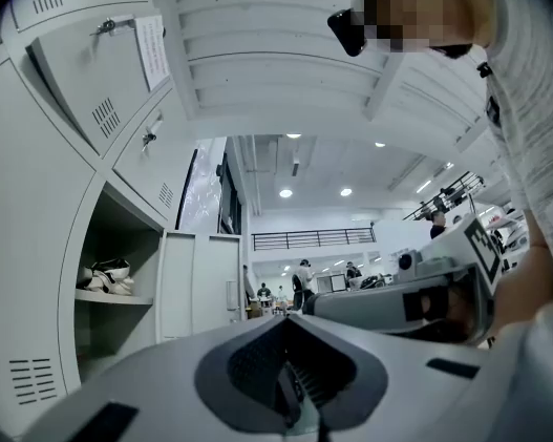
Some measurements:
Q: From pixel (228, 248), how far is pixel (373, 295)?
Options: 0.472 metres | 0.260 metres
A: 0.472 metres
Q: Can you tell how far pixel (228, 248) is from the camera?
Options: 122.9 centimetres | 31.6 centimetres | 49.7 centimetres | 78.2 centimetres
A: 49.7 centimetres
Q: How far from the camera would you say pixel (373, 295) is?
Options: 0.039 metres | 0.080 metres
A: 0.080 metres
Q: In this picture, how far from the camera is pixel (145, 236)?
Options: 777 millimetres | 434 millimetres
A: 434 millimetres
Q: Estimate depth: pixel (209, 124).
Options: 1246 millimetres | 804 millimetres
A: 1246 millimetres
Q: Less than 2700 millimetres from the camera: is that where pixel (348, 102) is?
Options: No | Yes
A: Yes
